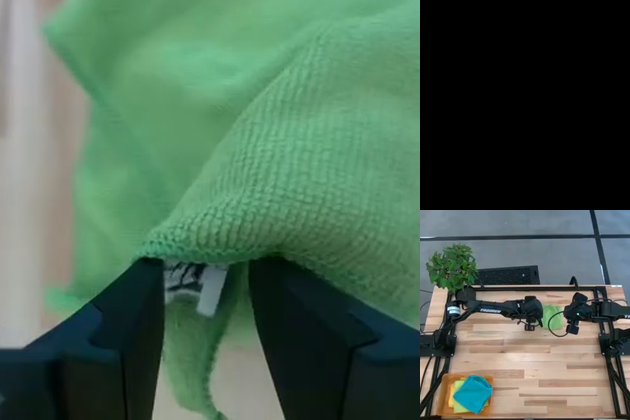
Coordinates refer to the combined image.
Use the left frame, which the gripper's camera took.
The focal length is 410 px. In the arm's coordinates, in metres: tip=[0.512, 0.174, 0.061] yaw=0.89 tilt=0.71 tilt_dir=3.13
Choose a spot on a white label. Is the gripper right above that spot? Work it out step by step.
White label: pixel (199, 285)
Where the gripper would land: (204, 267)
Error right in the picture: about -0.003 m
Error up in the picture: about -0.005 m
Picture right, in the arm's axes = (cos(yaw), sin(yaw)) = (cos(0.89), sin(0.89)) = (0.629, 0.777)
Picture up, in the arm's axes = (-sin(yaw), cos(yaw)) = (-0.777, 0.629)
Move = error right * picture right + error up * picture up = -0.003 * (0.629, 0.777) + (-0.005) * (-0.777, 0.629) = (0.002, -0.005) m
Target = tip + move = (0.512, 0.174) + (0.002, -0.005) = (0.514, 0.169) m
Length of the move = sqrt(0.002^2 + (-0.005)^2) = 0.005 m
Lined up (within 0.02 m)? 0.005 < 0.02, so yes
